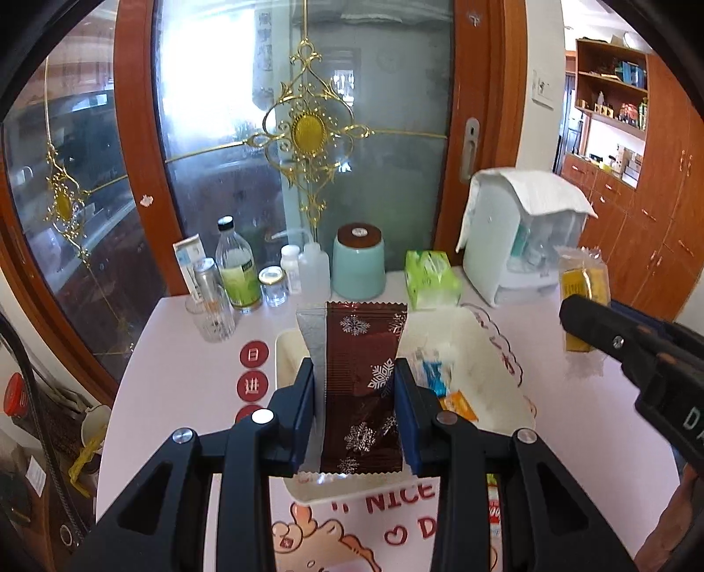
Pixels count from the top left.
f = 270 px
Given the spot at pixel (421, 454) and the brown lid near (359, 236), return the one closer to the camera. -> The spot at pixel (421, 454).
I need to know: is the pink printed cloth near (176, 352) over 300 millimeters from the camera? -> Yep.
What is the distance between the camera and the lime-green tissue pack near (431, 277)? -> 51.8 centimeters.
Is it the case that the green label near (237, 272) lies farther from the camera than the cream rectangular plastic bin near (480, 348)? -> Yep.
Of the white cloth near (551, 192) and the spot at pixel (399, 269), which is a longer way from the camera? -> The spot at pixel (399, 269).
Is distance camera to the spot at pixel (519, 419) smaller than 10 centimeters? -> Nope.
